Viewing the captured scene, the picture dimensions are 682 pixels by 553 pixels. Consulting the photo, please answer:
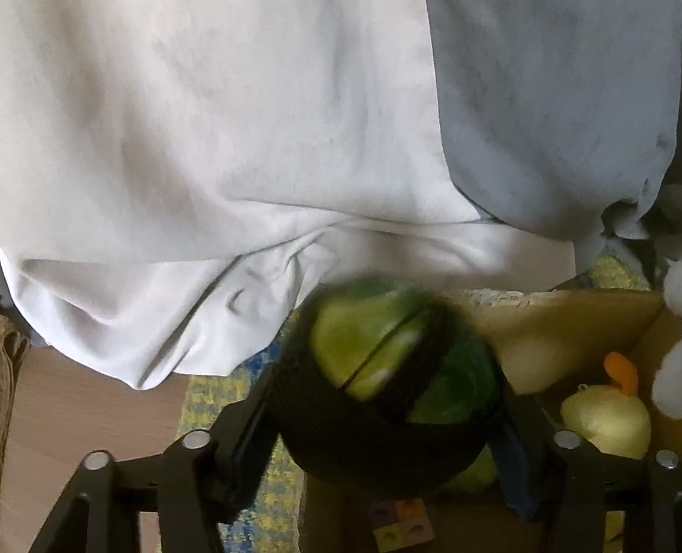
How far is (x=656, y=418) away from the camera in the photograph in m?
0.177

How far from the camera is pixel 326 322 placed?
80mm

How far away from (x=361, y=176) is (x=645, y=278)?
393mm

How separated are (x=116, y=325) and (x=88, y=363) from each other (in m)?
0.047

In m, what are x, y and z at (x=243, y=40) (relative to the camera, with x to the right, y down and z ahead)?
(-0.061, -0.136, 0.177)

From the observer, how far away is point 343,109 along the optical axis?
231mm

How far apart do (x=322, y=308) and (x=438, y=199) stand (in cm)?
30.1

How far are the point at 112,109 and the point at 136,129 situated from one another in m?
0.027

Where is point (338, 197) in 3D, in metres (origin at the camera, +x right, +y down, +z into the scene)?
(-0.003, -0.064, 0.294)

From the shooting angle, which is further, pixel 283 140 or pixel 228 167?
pixel 228 167

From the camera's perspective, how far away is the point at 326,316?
8.1 centimetres

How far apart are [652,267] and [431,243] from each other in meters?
0.307

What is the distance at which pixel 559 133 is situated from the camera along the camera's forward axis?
0.762 feet

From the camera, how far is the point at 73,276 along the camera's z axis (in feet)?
0.822

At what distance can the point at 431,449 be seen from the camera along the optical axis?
0.071 metres

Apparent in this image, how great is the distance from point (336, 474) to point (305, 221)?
0.935 ft

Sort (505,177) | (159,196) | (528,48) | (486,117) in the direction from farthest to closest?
1. (505,177)
2. (486,117)
3. (159,196)
4. (528,48)

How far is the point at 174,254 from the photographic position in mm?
279

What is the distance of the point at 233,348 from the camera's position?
1.128 ft

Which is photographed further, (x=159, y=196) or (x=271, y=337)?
(x=271, y=337)

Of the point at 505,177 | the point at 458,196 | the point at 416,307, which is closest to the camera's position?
the point at 416,307

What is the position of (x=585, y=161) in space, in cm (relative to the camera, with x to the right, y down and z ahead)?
(19.3, -9.3, 23.6)

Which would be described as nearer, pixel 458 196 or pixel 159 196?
pixel 159 196
